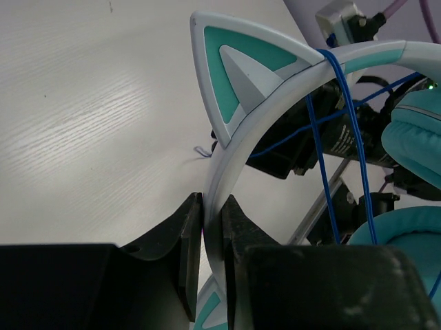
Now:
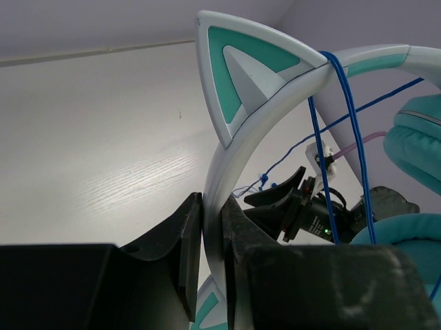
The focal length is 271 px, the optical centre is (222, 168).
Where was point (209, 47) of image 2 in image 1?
moved
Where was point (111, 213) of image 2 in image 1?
[27, 161]
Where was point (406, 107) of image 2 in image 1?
moved
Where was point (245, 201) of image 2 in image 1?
hidden
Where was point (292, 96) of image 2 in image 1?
moved
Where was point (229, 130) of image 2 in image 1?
moved
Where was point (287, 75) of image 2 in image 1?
moved
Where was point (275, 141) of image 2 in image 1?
hidden
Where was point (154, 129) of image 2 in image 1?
[72, 28]
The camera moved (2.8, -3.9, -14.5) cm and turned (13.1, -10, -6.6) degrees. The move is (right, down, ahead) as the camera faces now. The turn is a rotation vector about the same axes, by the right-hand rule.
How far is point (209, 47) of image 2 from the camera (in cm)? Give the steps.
Match in image 1: it moved, so can't triangulate
Depth by eye ≈ 10.2 cm
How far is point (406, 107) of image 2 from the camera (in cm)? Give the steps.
Match in image 1: it moved, so can't triangulate
Depth by eye ≈ 13.1 cm
